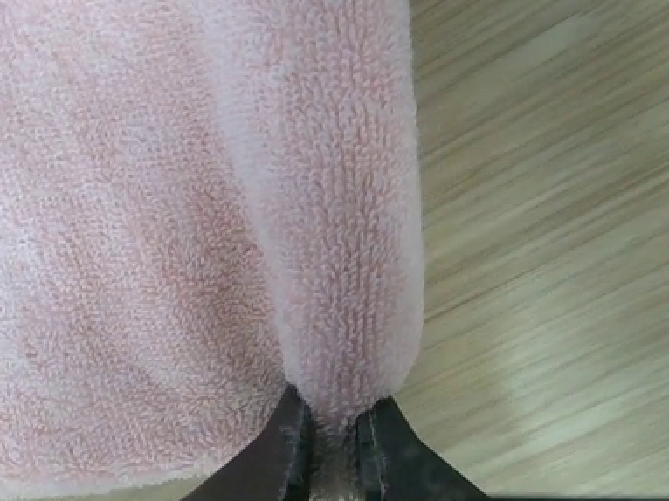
### Nearer to camera: the point at (535, 442), or the point at (241, 14)?
point at (241, 14)

### What's the depth to the point at (441, 369)? (in millimeters) Just the number.
148

### What's the depth to the point at (224, 323)? (in millimeters) Just the number.
141

### Depth reading at the point at (208, 395)? (in millimeters) Just the number.
144

### How far from the camera would you say the point at (135, 187) is? (in millimeters) Just the number.
137

